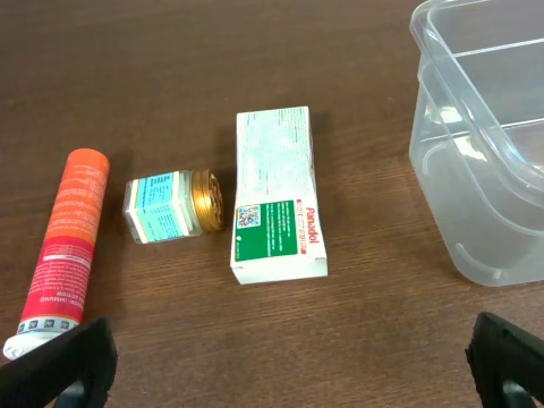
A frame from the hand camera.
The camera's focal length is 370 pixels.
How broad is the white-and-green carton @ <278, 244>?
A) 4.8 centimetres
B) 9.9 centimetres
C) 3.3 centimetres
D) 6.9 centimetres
A) 4.8 centimetres
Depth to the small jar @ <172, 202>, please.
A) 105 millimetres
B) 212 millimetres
B) 212 millimetres
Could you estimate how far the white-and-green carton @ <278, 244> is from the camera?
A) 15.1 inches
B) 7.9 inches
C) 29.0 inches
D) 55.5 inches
B) 7.9 inches
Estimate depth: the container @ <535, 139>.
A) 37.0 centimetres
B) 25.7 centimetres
B) 25.7 centimetres
